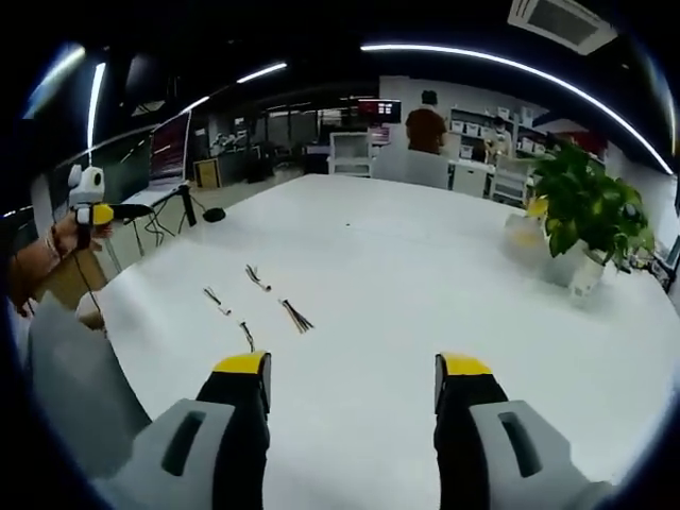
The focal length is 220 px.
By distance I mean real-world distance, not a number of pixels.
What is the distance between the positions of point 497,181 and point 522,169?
0.408 meters

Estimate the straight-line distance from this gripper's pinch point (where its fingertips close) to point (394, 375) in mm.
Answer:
142

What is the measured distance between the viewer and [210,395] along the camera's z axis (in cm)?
6.1

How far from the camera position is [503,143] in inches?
114.41

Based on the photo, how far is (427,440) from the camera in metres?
0.160

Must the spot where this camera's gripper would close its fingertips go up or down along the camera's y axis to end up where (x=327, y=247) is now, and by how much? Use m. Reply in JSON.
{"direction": "up", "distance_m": 0.079}

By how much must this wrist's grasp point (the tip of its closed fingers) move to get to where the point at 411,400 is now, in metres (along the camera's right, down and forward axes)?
(0.059, 0.101, 0.077)

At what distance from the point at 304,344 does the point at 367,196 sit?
2.177ft

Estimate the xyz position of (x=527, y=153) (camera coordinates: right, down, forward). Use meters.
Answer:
(4.100, -2.388, 3.463)

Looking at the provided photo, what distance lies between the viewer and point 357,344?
0.903 ft

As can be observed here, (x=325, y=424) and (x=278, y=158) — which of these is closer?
(x=325, y=424)

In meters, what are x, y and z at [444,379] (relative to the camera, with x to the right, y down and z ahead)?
(0.042, 0.053, 0.081)

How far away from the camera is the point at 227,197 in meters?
3.561

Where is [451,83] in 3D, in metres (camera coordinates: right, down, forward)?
(2.353, -3.989, 3.547)

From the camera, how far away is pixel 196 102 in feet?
11.880

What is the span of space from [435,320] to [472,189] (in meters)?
2.653

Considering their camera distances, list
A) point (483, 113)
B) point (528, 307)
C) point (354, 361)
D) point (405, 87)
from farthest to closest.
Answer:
point (405, 87) → point (483, 113) → point (528, 307) → point (354, 361)

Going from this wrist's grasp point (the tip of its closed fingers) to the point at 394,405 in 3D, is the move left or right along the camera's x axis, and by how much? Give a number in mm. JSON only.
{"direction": "right", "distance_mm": 39}

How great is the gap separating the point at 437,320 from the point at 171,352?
0.402 meters

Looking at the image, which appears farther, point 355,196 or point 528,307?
point 355,196

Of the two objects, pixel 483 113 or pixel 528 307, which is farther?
pixel 483 113

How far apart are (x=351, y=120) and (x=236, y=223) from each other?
5.052m

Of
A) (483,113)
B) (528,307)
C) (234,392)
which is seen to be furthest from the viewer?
(483,113)

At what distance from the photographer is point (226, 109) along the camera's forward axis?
405.1 cm

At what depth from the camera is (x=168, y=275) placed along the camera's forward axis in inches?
15.27

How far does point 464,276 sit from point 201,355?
1.537ft

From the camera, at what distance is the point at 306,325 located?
30.1cm
